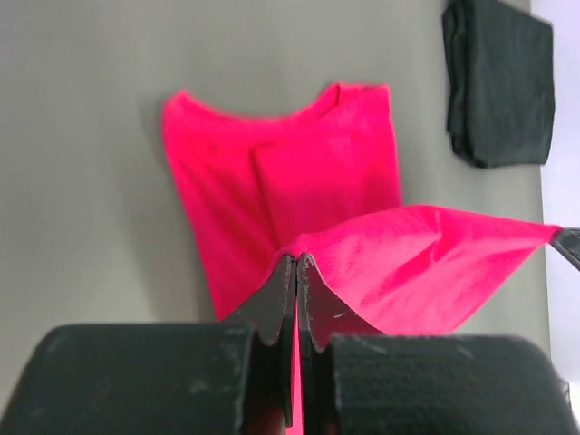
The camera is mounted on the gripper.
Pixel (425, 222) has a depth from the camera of 20.3 cm.
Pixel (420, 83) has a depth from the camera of 37.4 cm.
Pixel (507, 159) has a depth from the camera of 44.7 cm.
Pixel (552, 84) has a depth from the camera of 50.8 cm.
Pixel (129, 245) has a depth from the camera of 21.8 cm.
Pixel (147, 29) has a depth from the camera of 21.9 cm.
